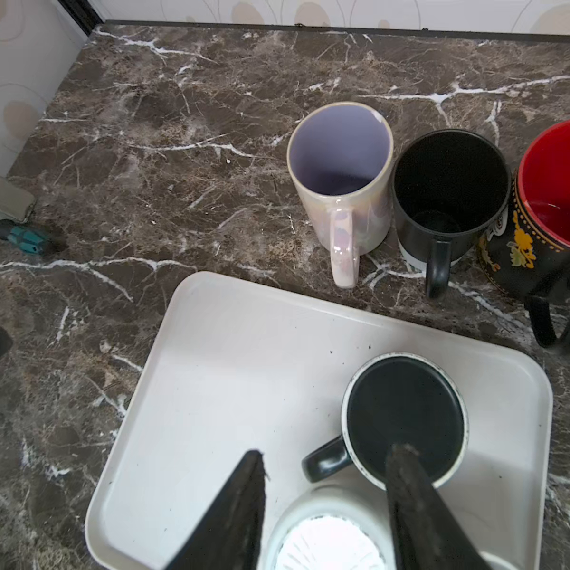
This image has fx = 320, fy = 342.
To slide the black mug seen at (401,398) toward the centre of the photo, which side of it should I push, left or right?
right
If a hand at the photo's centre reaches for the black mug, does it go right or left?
right
